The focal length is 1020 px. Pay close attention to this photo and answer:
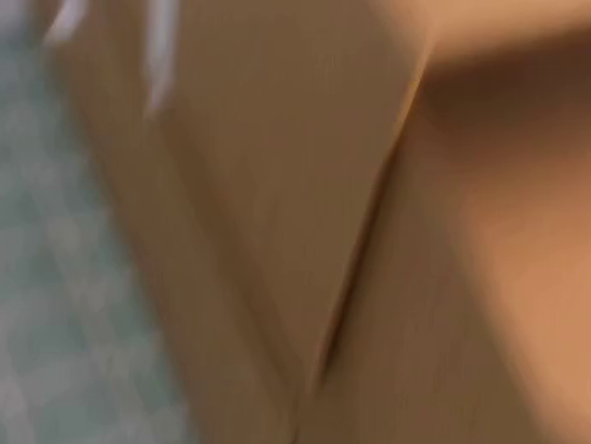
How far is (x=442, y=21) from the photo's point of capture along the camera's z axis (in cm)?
21.6

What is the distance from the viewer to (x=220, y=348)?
0.390m

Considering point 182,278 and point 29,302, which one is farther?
point 29,302

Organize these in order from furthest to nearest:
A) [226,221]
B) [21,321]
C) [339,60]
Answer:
[21,321] → [226,221] → [339,60]

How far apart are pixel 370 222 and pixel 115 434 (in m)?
0.265

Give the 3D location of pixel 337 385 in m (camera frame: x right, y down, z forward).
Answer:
(0.013, 0.049, 0.304)

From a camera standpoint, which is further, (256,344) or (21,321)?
(21,321)

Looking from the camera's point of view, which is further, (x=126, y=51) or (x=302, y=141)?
(x=126, y=51)

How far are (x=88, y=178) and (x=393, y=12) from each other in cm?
38.0

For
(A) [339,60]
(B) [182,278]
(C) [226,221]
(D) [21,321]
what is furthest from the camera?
(D) [21,321]

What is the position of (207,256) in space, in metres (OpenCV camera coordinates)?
(-0.032, 0.013, 0.377)

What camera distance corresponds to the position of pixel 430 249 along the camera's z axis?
232 mm

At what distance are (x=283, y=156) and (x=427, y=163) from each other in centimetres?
7.0

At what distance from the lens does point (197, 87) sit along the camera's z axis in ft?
1.115

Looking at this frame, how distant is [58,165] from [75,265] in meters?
0.070

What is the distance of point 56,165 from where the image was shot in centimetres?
57.6

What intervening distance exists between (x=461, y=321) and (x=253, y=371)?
14.2 cm

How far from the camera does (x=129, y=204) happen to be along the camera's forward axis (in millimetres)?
487

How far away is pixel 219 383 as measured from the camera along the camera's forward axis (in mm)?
407

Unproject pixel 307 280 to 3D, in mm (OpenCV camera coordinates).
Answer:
(3, 17, 291)

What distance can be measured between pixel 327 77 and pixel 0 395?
0.299m

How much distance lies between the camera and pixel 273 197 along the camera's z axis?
300mm

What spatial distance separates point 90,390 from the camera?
0.490 meters
